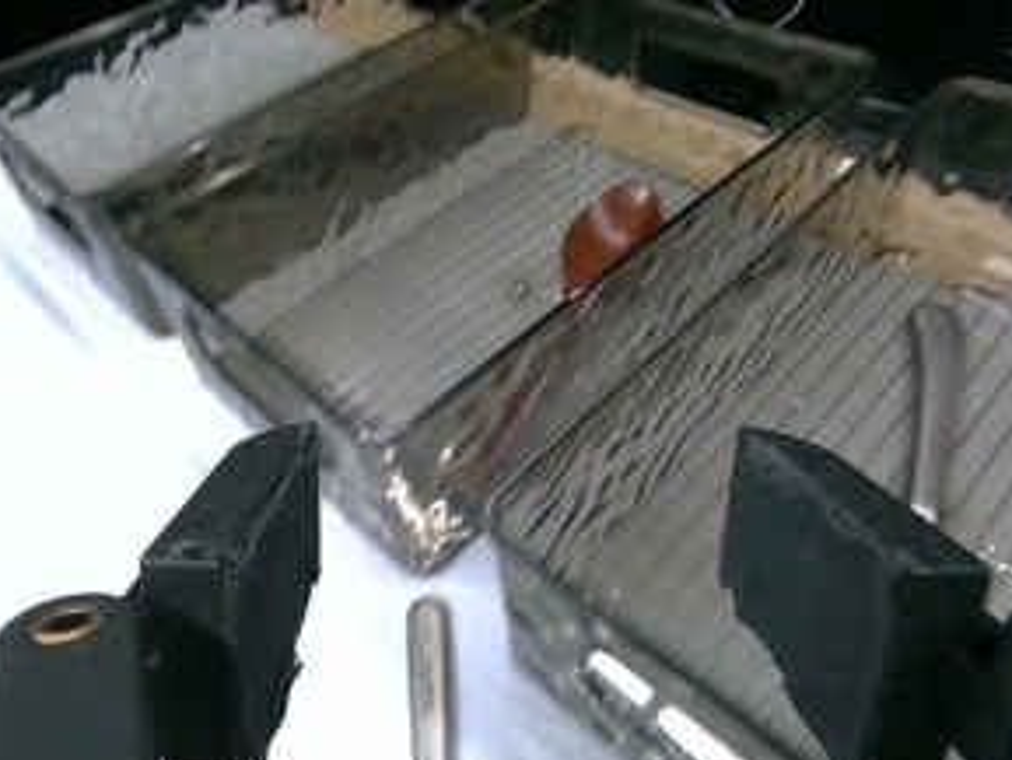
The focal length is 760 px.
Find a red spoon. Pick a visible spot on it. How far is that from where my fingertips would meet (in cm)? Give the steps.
Where the fingertips would meet: pixel (507, 464), depth ≈ 11.2 cm
Red spoon: pixel (607, 225), depth ≈ 33.1 cm
Forward = object depth - fingertip depth = 33.1 - 11.2 = 21.9 cm
Right of the fingertips ≈ 6.1 cm
Down from the fingertips ≈ -9.1 cm
Straight-line distance = √(forward² + right² + down²) = √(21.9² + 6.1² + (-9.1)²) = 24.5 cm
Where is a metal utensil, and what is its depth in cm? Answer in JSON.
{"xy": [936, 397], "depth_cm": 27.3}
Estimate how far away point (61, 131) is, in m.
0.416
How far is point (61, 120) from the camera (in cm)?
41.3
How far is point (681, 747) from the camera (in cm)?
17.5
